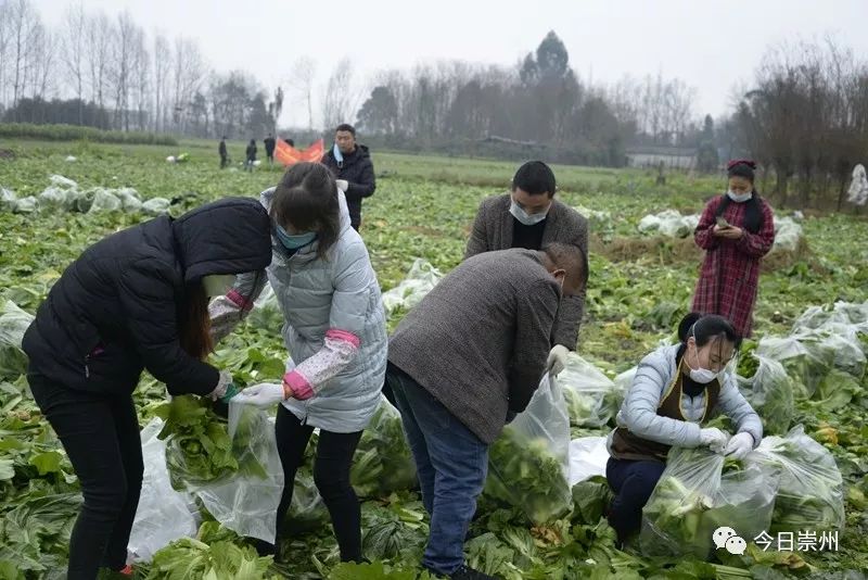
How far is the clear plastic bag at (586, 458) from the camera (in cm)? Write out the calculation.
Edge pixels: (606, 436), (571, 487)
True span ≈ 30.3 cm
Apparent span = √((606 − 571)² + (487 − 436)²) = 62 px
Focal length ≈ 800 px
Depth = focal length × true span / apparent span = 800 × 30.3 / 62 = 391.0 cm
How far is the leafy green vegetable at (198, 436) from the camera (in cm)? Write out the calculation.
Edge pixels: (188, 395), (204, 481)
True span ≈ 30.3 cm
Apparent span = √((204 − 188)² + (481 − 395)²) = 87 px
Depth = focal length × true span / apparent span = 800 × 30.3 / 87 = 278.6 cm
